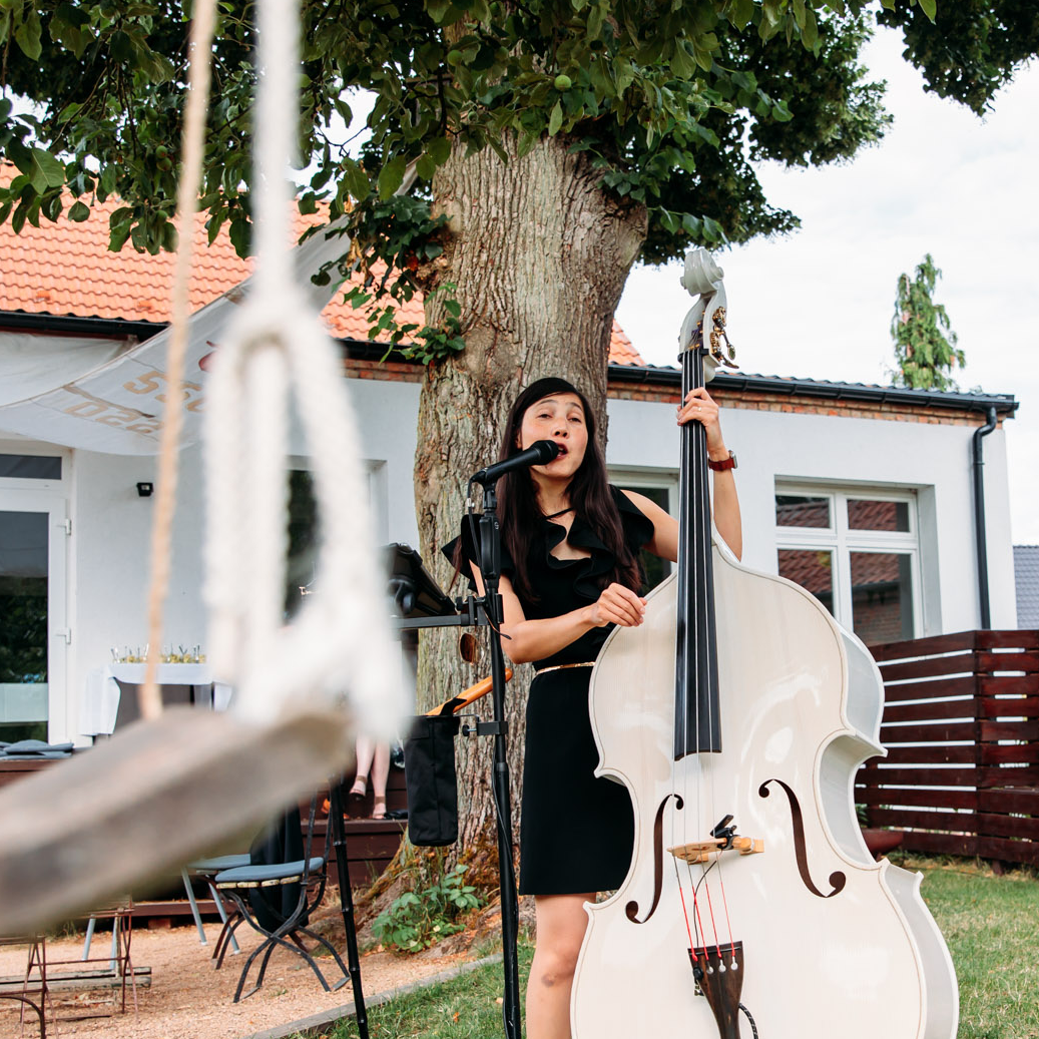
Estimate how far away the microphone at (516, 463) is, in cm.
269.7
